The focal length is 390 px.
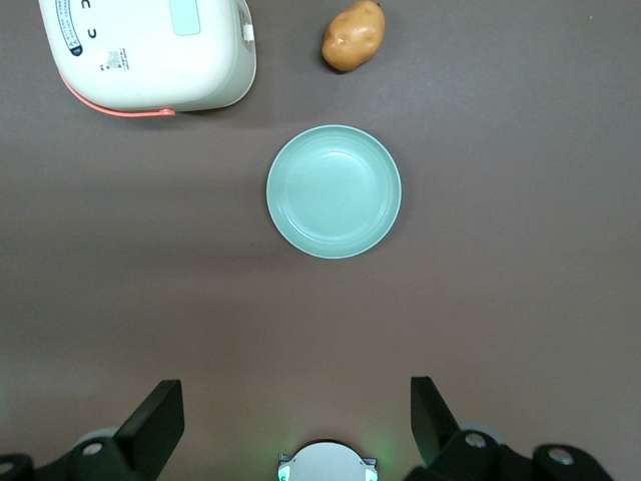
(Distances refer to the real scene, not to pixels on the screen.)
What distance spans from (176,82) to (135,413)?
358 mm

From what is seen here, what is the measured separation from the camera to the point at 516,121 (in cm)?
55.4

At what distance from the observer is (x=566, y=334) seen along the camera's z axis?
2.093 feet

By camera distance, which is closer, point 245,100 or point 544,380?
point 245,100

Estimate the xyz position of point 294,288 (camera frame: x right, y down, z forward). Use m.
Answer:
(-0.049, 0.076, 0.631)

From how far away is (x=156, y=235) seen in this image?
61.5 centimetres

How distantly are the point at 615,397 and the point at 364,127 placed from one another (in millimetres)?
636

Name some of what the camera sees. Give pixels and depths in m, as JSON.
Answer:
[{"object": "cooker", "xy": [150, 50], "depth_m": 0.372}]

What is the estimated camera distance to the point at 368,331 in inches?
25.48

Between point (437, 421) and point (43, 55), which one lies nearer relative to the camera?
point (437, 421)

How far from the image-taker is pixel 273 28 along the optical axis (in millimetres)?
530

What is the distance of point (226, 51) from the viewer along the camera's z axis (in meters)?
0.385

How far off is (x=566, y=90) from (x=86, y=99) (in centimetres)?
61.5

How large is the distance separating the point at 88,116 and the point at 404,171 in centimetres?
47.8

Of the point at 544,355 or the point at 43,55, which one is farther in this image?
the point at 544,355

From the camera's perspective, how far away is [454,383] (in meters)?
0.669

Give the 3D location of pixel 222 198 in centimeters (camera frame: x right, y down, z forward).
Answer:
(-15.8, -6.5, 59.6)

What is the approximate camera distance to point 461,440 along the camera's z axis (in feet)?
0.312
